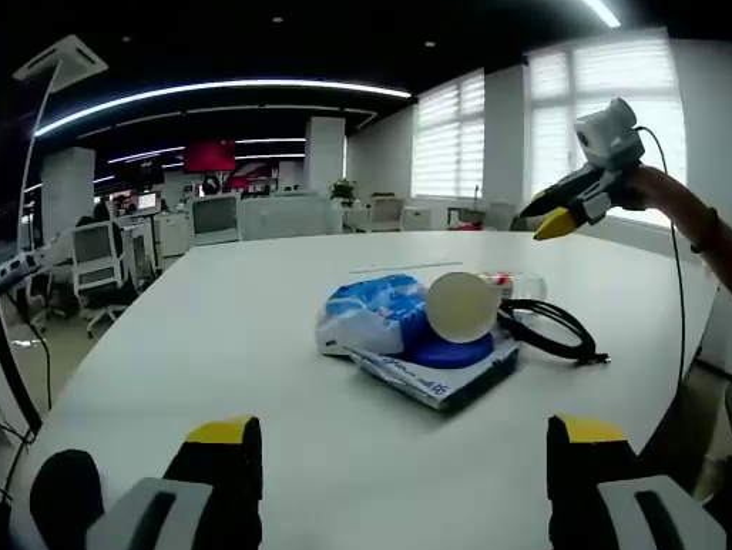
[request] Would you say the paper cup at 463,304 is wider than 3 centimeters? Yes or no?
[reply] Yes
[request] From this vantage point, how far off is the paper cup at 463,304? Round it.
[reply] 12 inches
